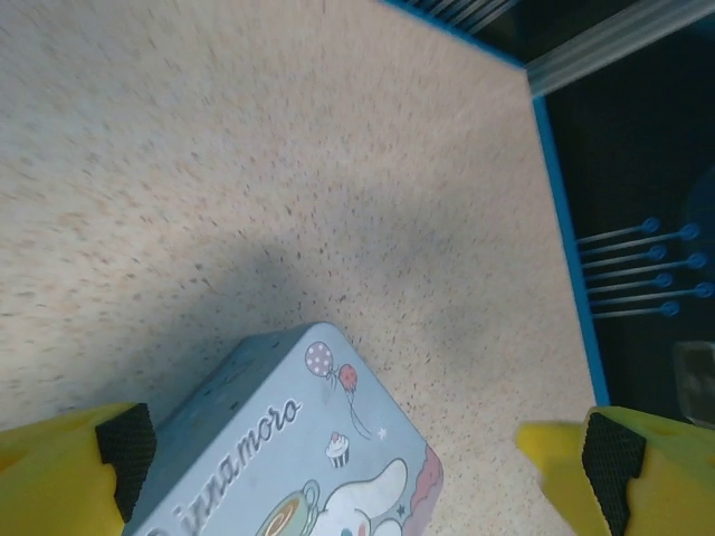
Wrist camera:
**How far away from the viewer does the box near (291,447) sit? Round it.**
19 centimeters

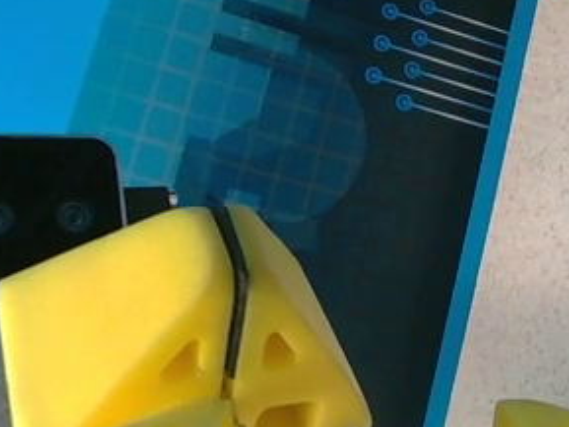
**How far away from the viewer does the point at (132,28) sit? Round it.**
77 centimeters

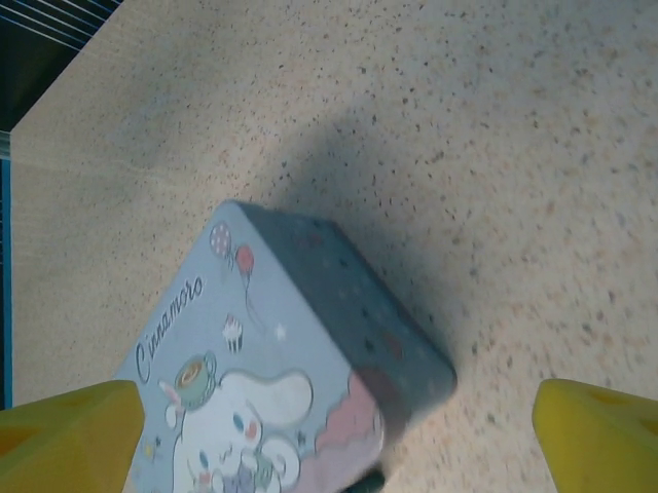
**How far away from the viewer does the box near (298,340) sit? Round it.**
16 centimeters

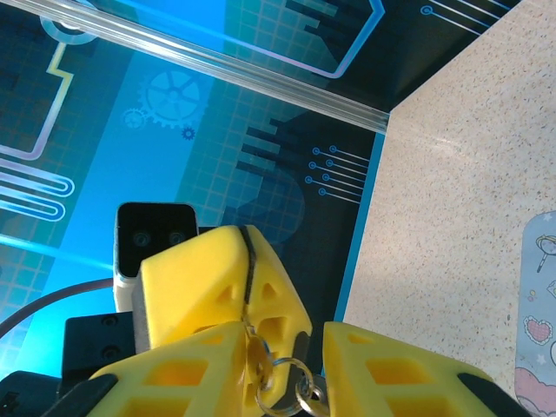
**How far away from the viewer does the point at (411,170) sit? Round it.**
60 centimeters

